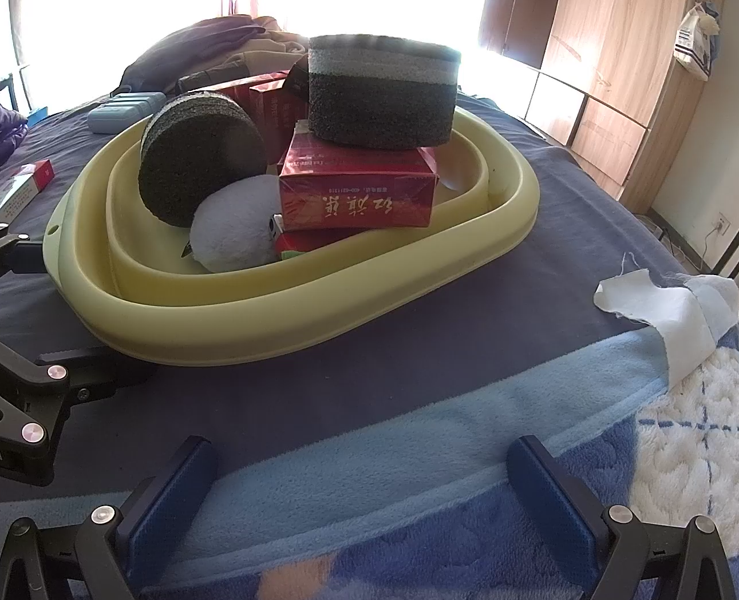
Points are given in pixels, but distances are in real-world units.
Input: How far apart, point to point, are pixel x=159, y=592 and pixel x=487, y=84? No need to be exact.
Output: About 2375 mm, straight-line.
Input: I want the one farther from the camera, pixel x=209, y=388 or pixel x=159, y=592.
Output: The farther one is pixel x=209, y=388.
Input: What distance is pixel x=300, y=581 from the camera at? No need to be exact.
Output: About 73 mm.
